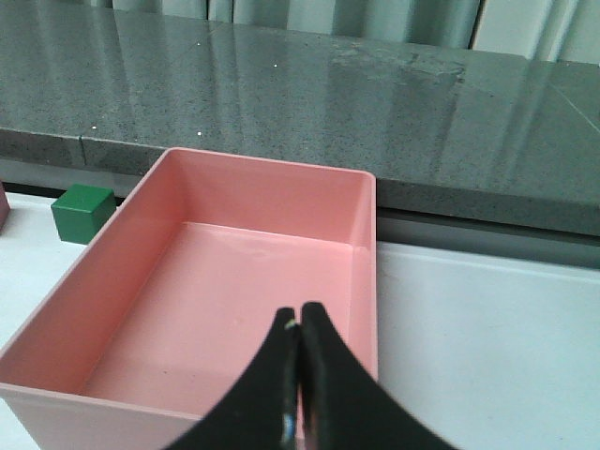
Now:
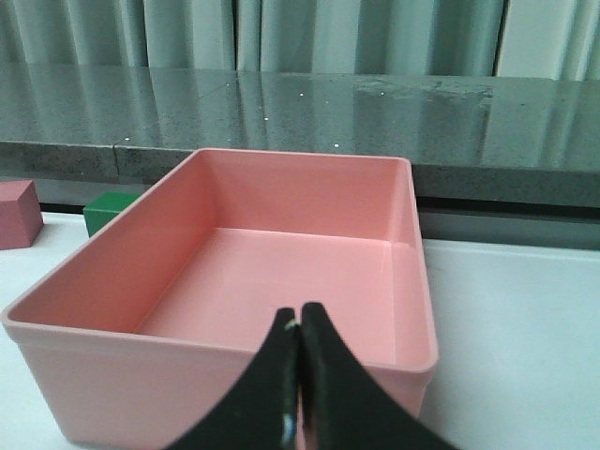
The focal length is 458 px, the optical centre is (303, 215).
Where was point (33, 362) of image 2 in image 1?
[19, 410]
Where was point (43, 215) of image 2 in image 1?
[8, 198]
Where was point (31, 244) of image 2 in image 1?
[0, 233]
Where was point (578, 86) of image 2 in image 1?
[549, 71]
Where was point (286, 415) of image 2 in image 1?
on the gripper
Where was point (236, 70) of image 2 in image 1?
[208, 20]
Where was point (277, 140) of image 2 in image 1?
[249, 136]
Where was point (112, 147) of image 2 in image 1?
[79, 138]
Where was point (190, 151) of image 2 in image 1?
[160, 149]
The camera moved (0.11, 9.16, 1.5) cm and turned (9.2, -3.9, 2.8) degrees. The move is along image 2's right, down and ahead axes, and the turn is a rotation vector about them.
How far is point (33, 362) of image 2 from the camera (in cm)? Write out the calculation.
Same point in image 1: (19, 410)
Lens distortion: small
With the camera's turn undone = (19, 410) rotated by (-9.2, 3.9, -2.8) degrees = (50, 508)
Shift in y = 508 - 362 = 146 px
Pixels from centre = 508 - 215 = 293 px
Depth = (focal length * move down - pixels from centre * move ahead) / shift = (458 * 9.16 - 293 * 1.5) / 146 = (4195.28 - 439.5) / 146 = 3755.78 / 146 = 25.7 cm
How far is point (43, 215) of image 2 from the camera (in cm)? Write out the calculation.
Same point in image 1: (8, 198)
Lens distortion: small
With the camera's turn undone = (8, 198) rotated by (-9.2, 3.9, -2.8) degrees = (49, 284)
Shift in y = 284 - 215 = 69 px
Pixels from centre = 284 - 215 = 69 px
Depth = (focal length * move down - pixels from centre * move ahead) / shift = (458 * 9.16 - 69 * 1.5) / 69 = (4195.28 - 103.5) / 69 = 4091.78 / 69 = 59.3 cm
